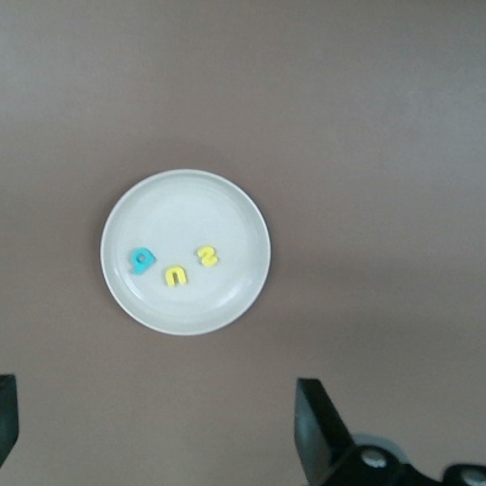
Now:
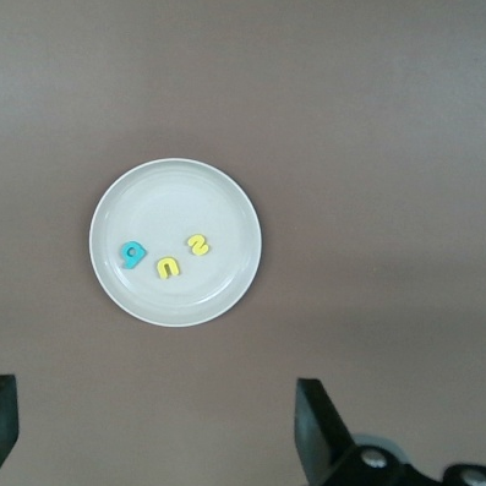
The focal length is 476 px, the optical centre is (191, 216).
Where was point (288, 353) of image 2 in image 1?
[285, 366]
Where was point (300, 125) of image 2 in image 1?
[316, 147]
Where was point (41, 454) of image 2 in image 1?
[32, 453]
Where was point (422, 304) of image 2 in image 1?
[416, 326]
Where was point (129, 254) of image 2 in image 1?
[138, 260]
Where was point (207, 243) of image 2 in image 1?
[216, 254]
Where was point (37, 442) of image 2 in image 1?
[29, 441]
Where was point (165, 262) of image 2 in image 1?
[174, 271]
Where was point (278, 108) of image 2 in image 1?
[296, 128]
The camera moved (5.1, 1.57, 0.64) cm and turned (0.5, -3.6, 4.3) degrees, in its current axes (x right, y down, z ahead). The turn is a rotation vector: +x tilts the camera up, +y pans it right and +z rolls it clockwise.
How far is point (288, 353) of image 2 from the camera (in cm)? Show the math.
In image 1: (285, 366)
Lens distortion: small
Corrected for the turn = (285, 366) rotated by (-0.5, 3.6, -4.3) degrees = (328, 364)
Disparity in x = 328 - 288 = 40 px
Pixels from centre = 328 - 191 = 137 px
Depth = (focal length * move right - pixels from centre * move ahead) / disparity = (476 * 5.1 - 137 * 0.64) / 40 = (2427.6 - 87.68) / 40 = 2339.92 / 40 = 58.5 cm
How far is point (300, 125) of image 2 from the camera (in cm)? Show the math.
In image 1: (316, 147)
Lens distortion: small
Corrected for the turn = (316, 147) rotated by (-0.5, 3.6, -4.3) degrees = (343, 140)
Disparity in x = 343 - 300 = 43 px
Pixels from centre = 343 - 191 = 152 px
Depth = (focal length * move right - pixels from centre * move ahead) / disparity = (476 * 5.1 - 152 * 0.64) / 43 = (2427.6 - 97.28) / 43 = 2330.32 / 43 = 54.2 cm
